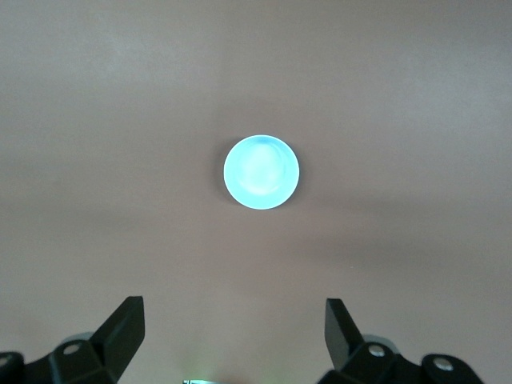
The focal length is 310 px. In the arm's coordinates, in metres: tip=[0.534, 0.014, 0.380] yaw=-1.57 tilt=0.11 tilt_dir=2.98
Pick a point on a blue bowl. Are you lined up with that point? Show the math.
Blue bowl: at (262, 173)
Where the gripper would land: (253, 180)
Error right in the picture ≈ 0.015 m
Error up in the picture ≈ 0.012 m
Picture right, in the arm's axes = (cos(yaw), sin(yaw)) = (cos(-1.57), sin(-1.57)) = (0.001, -1.000)
Picture up, in the arm's axes = (-sin(yaw), cos(yaw)) = (1.000, 0.001)
Move = error right · picture right + error up · picture up = 0.015 · (0.001, -1.000) + 0.012 · (1.000, 0.001) = (0.012, -0.015) m
New position = tip + move = (0.534, 0.014) + (0.012, -0.015) = (0.546, -0.001) m
Distance to move = √(0.012² + (-0.015)²) = 0.019 m
Lined up (within 0.02 m)? 0.019 < 0.02, so yes
